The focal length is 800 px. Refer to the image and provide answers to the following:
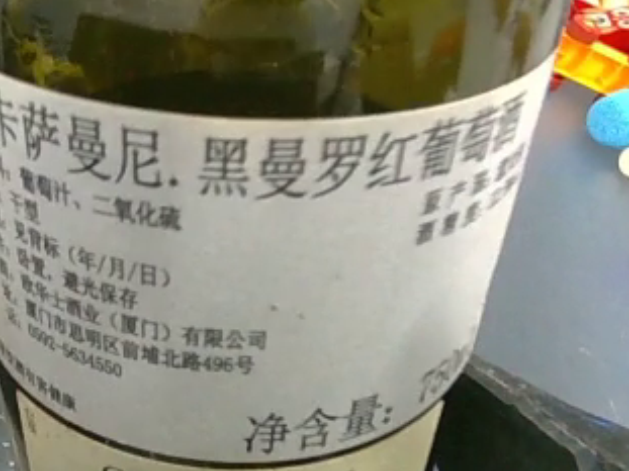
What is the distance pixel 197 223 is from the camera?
3.08 inches

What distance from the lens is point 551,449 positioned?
0.334ft

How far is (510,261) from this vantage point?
0.571 m

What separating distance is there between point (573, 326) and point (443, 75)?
1.683 ft

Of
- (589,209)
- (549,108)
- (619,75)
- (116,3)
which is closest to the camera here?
(116,3)

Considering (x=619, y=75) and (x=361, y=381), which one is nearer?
(x=361, y=381)

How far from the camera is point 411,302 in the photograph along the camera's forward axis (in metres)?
0.090

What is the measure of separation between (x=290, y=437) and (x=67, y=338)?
1.13 inches

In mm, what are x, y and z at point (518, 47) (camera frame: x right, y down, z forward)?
(20, -18, 82)

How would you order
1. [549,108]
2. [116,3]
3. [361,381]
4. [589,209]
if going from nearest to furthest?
[116,3] < [361,381] < [589,209] < [549,108]

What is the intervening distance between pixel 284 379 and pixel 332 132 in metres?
0.030

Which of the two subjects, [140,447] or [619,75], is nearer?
[140,447]

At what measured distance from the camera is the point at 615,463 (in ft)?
0.302

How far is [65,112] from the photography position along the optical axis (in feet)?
0.243

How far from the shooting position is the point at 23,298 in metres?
0.090

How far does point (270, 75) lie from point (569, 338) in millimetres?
513

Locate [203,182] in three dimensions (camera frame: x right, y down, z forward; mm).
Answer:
(-11, -5, 75)

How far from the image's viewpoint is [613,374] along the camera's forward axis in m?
0.548

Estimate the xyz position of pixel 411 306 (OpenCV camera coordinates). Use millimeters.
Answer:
(10, 8, 90)

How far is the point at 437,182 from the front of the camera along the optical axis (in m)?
0.083

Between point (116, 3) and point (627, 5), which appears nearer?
point (116, 3)

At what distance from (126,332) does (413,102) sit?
0.039 meters
